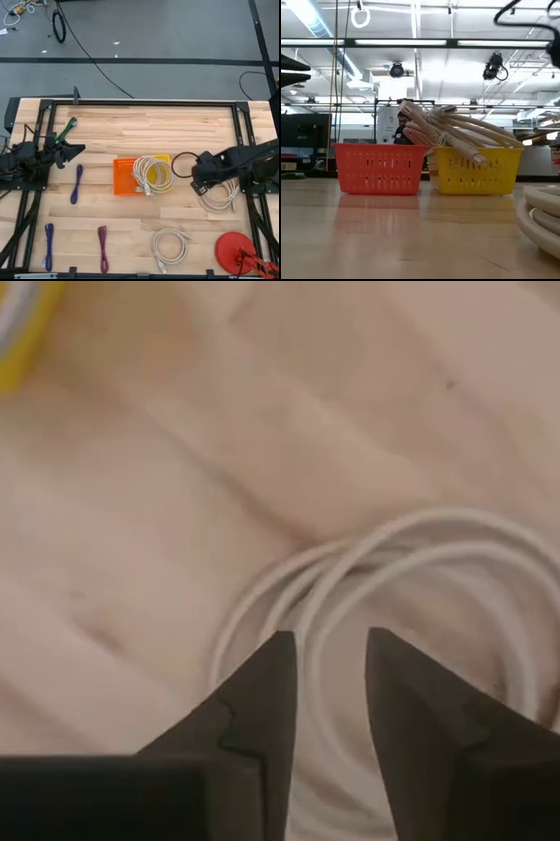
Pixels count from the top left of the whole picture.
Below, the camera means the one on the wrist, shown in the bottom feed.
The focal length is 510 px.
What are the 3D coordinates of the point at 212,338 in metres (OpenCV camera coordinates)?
(-0.026, -0.086, 0.194)

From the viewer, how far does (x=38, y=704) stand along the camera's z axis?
0.23 m

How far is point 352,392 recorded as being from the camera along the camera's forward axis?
19.6 centimetres

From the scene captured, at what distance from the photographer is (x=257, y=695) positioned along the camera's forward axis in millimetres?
73

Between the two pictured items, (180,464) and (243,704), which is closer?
(243,704)

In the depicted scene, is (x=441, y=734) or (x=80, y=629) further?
(x=80, y=629)

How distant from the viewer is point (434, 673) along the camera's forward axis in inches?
3.25

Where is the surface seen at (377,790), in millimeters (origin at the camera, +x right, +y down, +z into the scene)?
(45, 106, 231)

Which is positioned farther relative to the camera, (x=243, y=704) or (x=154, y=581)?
(x=154, y=581)

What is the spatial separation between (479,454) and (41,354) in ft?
0.58

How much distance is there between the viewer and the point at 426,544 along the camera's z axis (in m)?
0.21

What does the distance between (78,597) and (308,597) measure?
0.10 meters

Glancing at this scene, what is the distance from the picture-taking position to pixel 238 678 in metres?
0.08

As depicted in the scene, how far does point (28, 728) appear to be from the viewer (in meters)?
0.23

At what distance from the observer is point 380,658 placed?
0.304 ft

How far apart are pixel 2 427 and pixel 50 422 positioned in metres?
0.02

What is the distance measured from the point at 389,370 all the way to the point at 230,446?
0.224 feet
